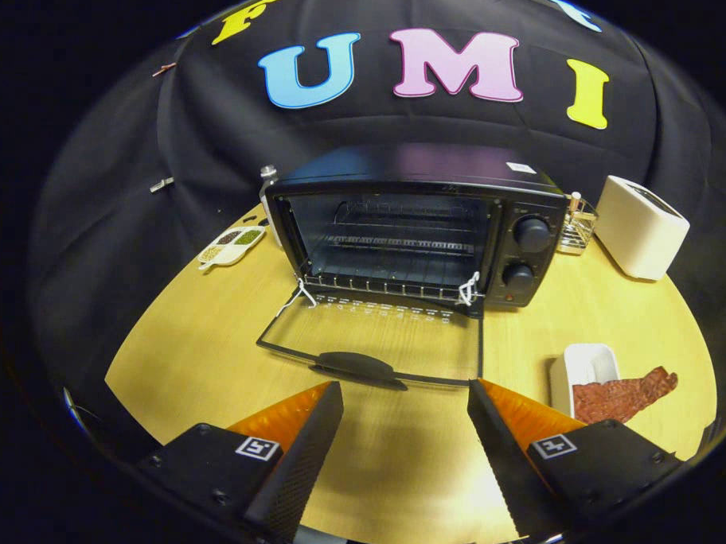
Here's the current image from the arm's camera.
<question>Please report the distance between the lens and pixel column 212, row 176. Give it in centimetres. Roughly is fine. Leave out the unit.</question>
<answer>73</answer>
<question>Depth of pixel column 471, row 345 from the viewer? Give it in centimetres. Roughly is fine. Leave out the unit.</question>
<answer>27</answer>
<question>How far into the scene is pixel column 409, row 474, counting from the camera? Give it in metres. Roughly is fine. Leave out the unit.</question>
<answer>0.17</answer>
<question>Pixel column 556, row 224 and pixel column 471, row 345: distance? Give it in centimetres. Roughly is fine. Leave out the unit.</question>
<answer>18</answer>
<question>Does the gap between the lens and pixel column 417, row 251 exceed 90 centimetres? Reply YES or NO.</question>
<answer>NO.</answer>
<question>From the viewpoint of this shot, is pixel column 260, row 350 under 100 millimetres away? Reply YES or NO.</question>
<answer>NO.</answer>
